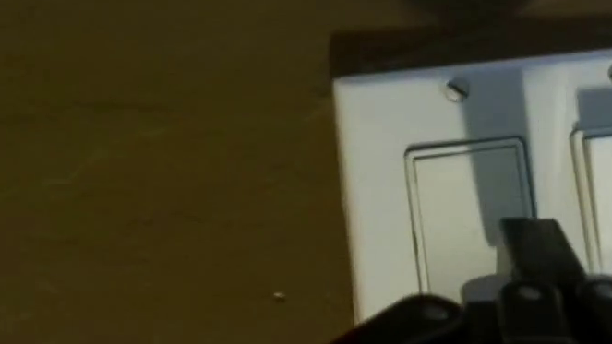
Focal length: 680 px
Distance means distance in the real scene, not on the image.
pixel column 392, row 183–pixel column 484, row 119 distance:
3.0 cm
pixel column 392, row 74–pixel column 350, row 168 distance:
2.8 cm
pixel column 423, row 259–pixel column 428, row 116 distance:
3.8 cm
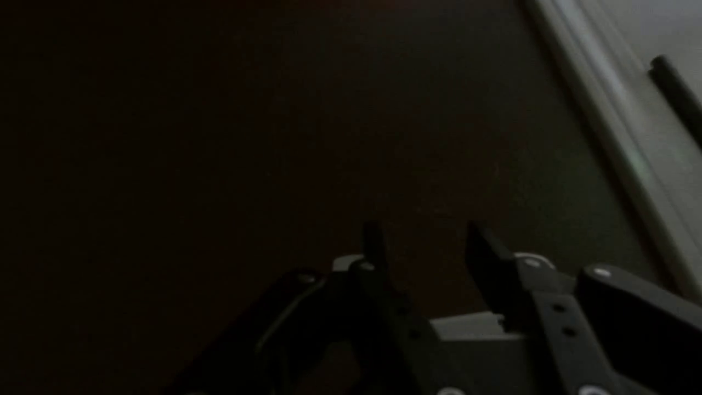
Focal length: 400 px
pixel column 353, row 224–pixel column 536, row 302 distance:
20.3 cm
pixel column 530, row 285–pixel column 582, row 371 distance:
3.9 cm
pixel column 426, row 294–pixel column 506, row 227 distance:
8.3 cm
